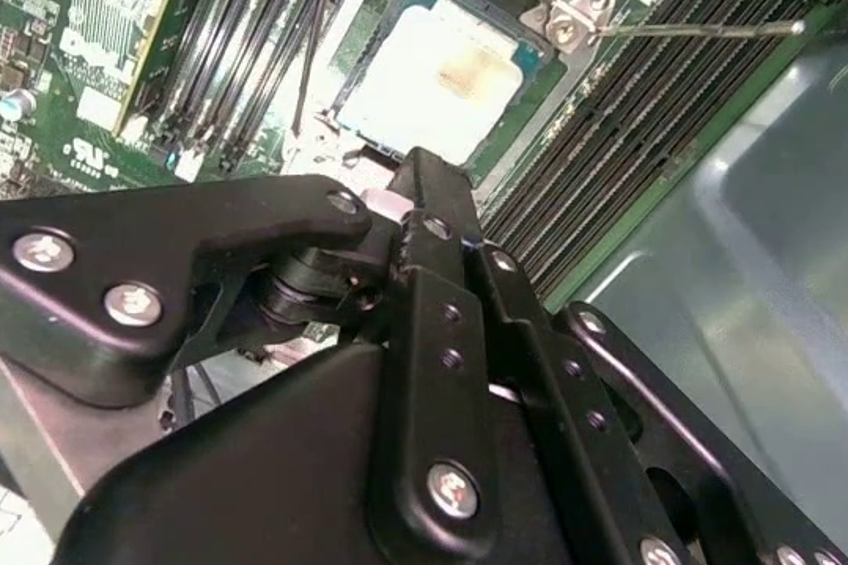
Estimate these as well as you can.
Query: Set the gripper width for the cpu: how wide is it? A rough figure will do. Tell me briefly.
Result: Approximately 4 cm.
